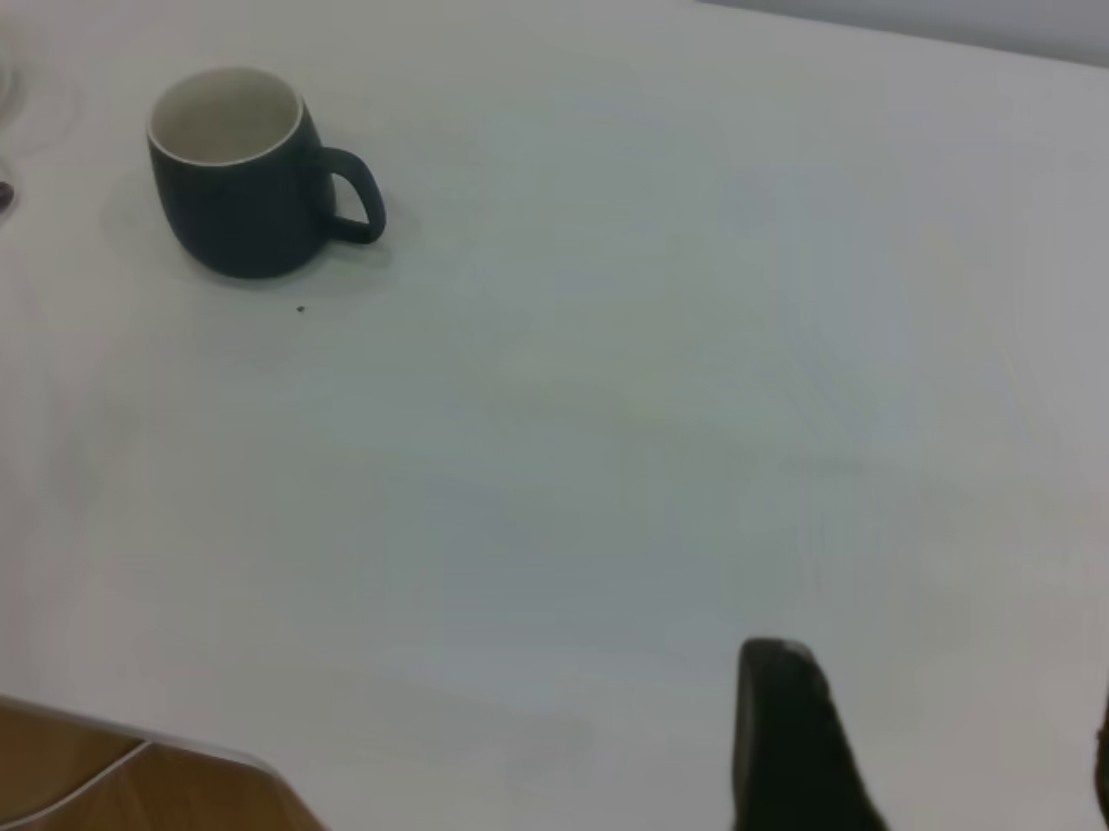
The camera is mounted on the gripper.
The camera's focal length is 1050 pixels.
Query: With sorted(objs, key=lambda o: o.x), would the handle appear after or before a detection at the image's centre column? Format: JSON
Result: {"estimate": "before"}
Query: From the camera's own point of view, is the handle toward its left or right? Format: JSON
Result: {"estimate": "left"}
